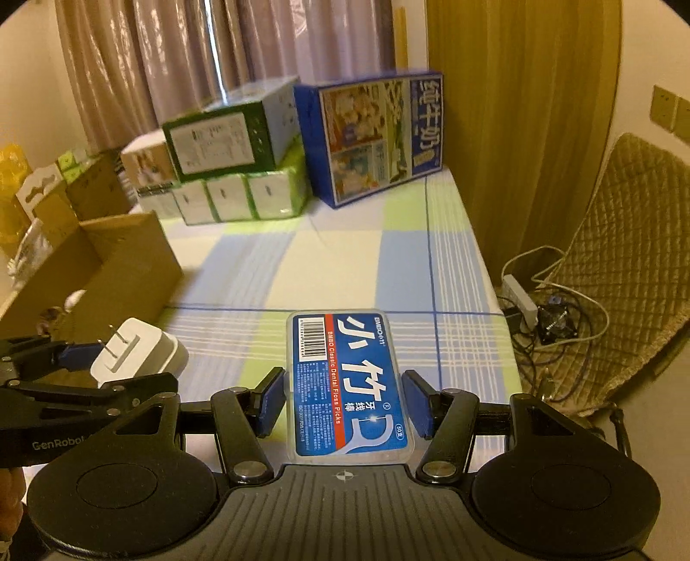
true width of the blue label at (348, 410):
43 millimeters.
measured depth of the power strip at (511, 287):
732 millimeters.
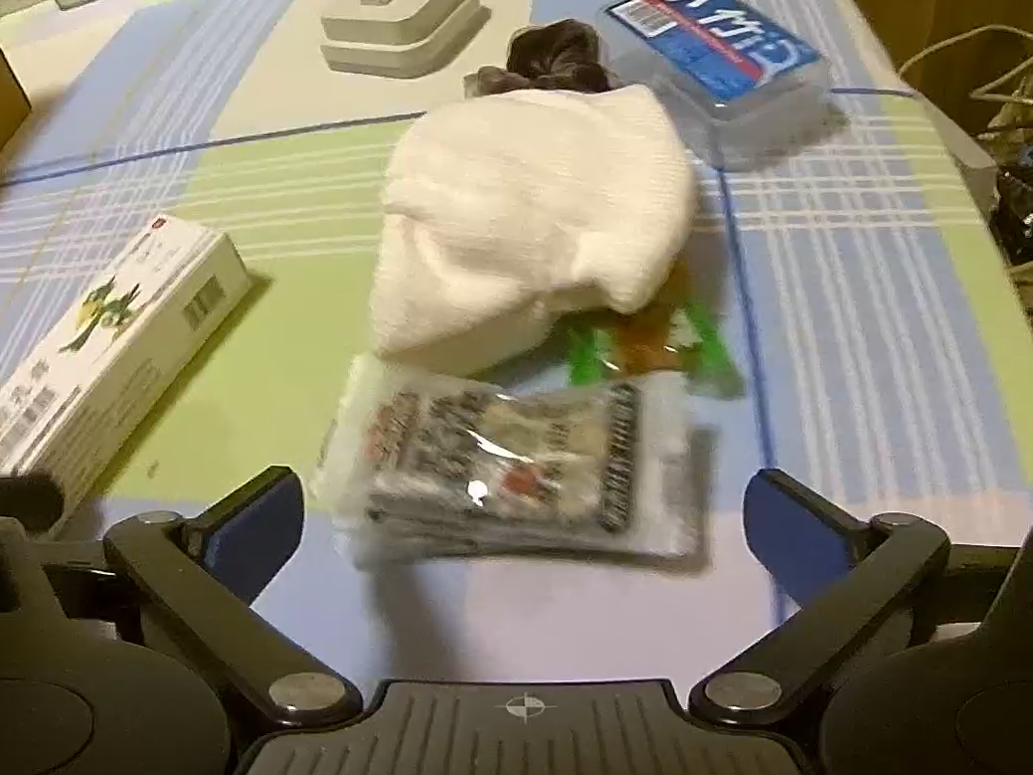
true width of the cloth at (528, 209):
82 millimeters.
measured depth of the cloth at (528, 209):
194 millimeters.
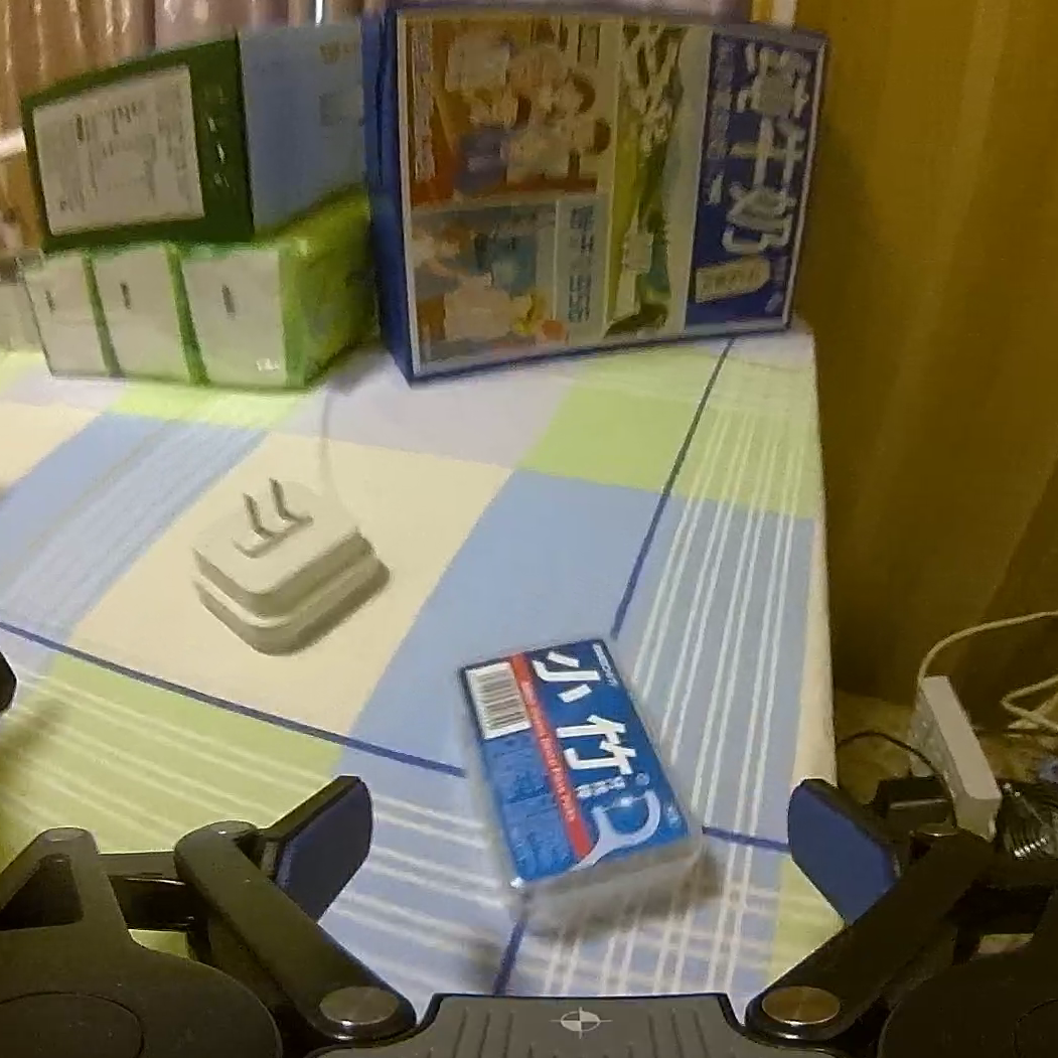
measured depth of the box at (578, 177):
382 millimeters.
